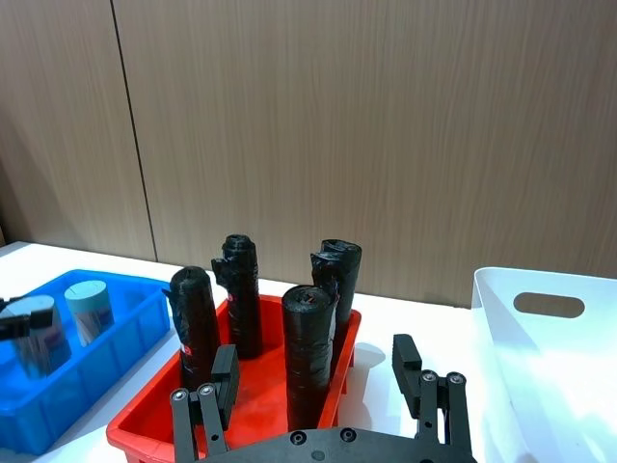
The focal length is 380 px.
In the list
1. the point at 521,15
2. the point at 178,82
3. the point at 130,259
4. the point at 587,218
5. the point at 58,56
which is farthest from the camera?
the point at 130,259

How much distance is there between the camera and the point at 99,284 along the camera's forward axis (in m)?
0.507

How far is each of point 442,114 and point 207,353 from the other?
41.8 centimetres

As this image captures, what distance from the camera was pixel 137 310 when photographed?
0.477 meters

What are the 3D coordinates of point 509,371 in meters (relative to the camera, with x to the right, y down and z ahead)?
(0.248, 0.171, 0.461)

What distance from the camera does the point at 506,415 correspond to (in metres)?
0.272

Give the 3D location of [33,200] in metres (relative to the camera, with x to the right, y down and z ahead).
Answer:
(-0.593, -0.069, 0.815)

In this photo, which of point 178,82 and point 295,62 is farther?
point 178,82

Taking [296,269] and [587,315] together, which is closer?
[587,315]

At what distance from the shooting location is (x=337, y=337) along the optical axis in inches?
17.10

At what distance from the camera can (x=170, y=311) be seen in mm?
584

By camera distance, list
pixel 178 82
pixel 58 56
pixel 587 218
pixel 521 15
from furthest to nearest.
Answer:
pixel 58 56 → pixel 178 82 → pixel 587 218 → pixel 521 15

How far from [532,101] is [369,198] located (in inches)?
9.63

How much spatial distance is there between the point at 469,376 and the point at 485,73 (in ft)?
1.241

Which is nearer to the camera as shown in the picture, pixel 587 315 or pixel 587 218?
pixel 587 315

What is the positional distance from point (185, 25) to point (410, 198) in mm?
434

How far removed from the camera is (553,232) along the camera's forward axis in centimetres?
51.7

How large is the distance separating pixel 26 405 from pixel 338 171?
46.2 cm

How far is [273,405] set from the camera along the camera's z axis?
417 millimetres

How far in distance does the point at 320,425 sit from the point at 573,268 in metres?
0.433

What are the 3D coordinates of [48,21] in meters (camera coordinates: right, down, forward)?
(-0.444, -0.362, 0.648)

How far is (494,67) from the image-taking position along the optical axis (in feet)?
1.551

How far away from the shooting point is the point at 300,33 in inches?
20.98
